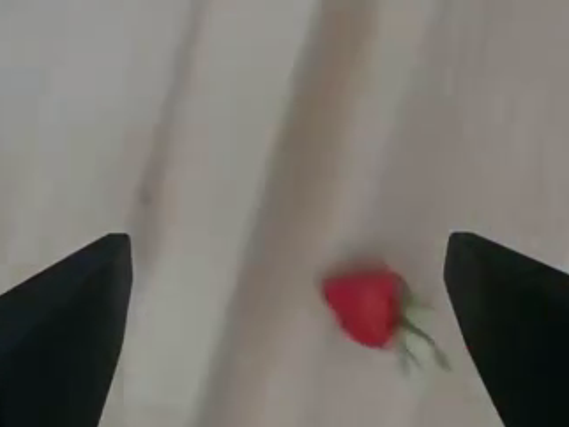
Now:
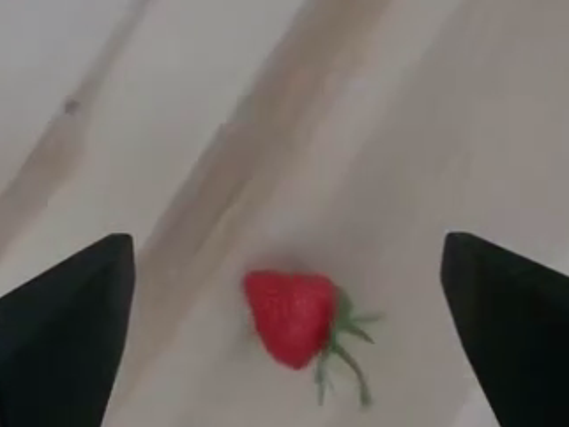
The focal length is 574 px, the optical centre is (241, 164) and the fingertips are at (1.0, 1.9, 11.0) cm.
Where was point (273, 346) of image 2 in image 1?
[355, 334]
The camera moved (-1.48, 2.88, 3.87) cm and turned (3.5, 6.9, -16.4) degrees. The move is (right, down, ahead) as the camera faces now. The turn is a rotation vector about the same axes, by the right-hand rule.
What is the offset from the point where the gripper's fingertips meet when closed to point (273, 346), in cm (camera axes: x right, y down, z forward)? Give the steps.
Same point in image 1: (355, 334)
Lens distortion: small
Without the rotation = (355, 334) rotated by (-3.5, -6.9, 16.4) degrees = (229, 386)
Parallax in x = 229 - 273 = -44 px
Pixels from centre = 229 - 241 = -12 px
Depth = (focal length * move right - pixels from centre * move ahead) / parallax = (574 * (-1.48) - (-12) * 3.87) / (-44) = (-849.52 - (-46.44)) / (-44) = -803.08 / (-44) = 18.3 cm
Right of the camera = (x - centre x) * depth / focal length = (273 - 241) * 18.3 / 574 = 1.0 cm
Down from the camera = (y - centre y) * depth / focal length = (346 - 164) * 18.3 / 574 = 5.8 cm
From the fingertips = (right, down, depth) - fingertips = (1.0, 5.8, 18.3) - (1.0, 1.9, 11.0) = (0.0, 3.9, 7.3) cm
Between the fingers? no
